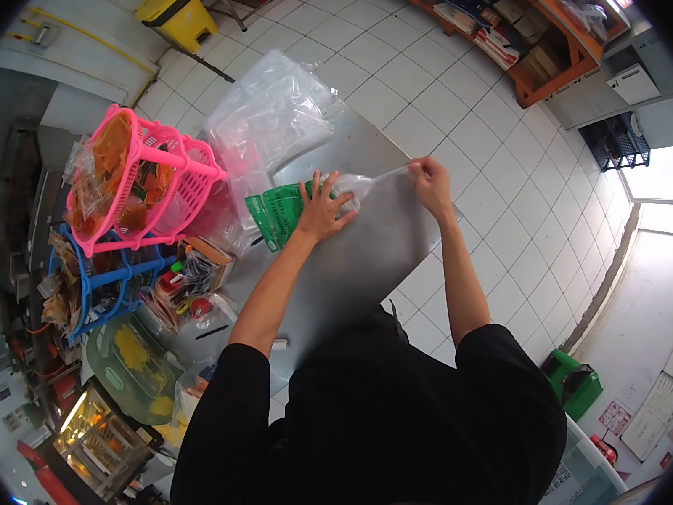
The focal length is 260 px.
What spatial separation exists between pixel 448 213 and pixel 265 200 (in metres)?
0.412

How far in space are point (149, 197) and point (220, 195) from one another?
0.718ft

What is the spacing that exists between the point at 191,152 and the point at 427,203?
59.4cm

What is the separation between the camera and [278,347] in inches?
25.36

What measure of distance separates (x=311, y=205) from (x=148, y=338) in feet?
2.491

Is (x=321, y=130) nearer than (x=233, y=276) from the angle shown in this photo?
Yes

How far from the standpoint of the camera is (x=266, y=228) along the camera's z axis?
598 millimetres

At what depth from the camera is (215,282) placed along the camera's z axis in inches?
23.21

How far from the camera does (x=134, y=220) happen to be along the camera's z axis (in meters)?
0.466

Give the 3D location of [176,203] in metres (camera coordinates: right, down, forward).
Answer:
(-0.421, -0.133, 0.577)

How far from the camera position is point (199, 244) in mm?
598

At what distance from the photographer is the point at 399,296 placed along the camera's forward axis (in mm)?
1557

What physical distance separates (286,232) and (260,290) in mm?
223

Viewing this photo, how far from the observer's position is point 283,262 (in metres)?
0.475

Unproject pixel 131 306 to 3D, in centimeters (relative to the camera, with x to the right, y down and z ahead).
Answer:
(-65.4, 16.7, 61.6)

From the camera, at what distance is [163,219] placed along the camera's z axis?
597mm

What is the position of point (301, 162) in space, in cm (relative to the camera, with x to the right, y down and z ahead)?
(-8.6, -22.5, 61.1)

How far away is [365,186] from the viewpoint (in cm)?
57.4

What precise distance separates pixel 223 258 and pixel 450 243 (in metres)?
0.528
